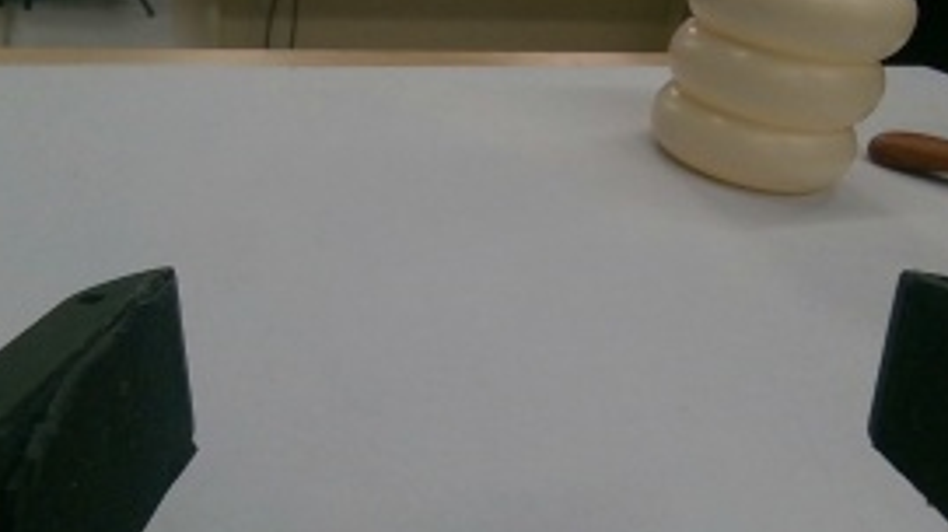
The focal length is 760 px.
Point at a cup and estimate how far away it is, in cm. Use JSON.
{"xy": [799, 22], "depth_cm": 32.8}
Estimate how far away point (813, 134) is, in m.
0.356
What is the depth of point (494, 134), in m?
0.388
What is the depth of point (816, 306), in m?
0.283
